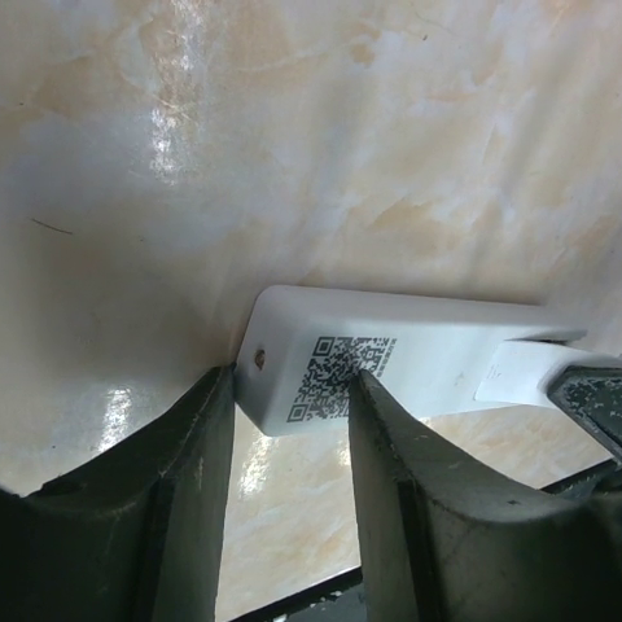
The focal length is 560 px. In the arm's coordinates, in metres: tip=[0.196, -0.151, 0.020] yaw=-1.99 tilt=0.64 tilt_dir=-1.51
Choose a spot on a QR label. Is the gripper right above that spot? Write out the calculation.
QR label: pixel (345, 355)
Spot straight below the gripper: (287, 383)
Error right in the image ~ 0.011 m
Error up in the image ~ 0.010 m
Image right, in the arm's axes = (cos(yaw), sin(yaw)) = (cos(-1.99), sin(-1.99)) = (-0.407, -0.913)
Image up, in the arm's axes = (-sin(yaw), cos(yaw)) = (0.913, -0.407)
Move = error right * image right + error up * image up = 0.011 * (-0.407, -0.913) + 0.010 * (0.913, -0.407) = (0.005, -0.014) m
Goal = tip + move = (0.196, -0.151) + (0.005, -0.014) = (0.201, -0.165) m
Length of the move = sqrt(0.005**2 + (-0.014)**2) = 0.015 m
Lined up (within 0.02 m)? 0.015 < 0.02, so yes
